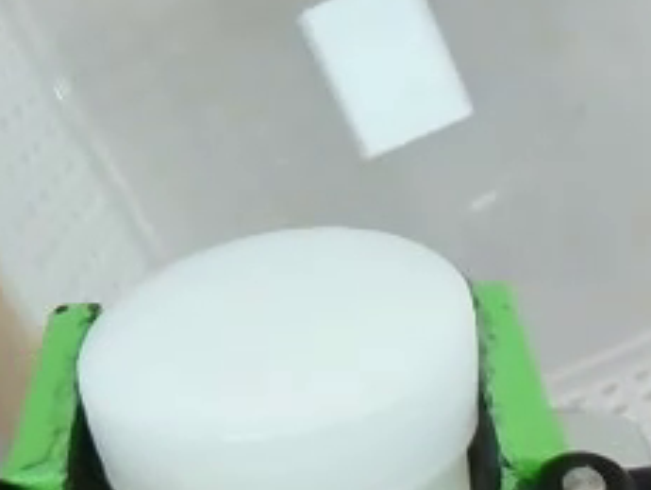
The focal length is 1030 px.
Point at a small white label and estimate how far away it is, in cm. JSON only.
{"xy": [372, 35], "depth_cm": 30.6}
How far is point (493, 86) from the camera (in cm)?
30.9
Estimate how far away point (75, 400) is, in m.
0.126
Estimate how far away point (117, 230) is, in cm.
31.9
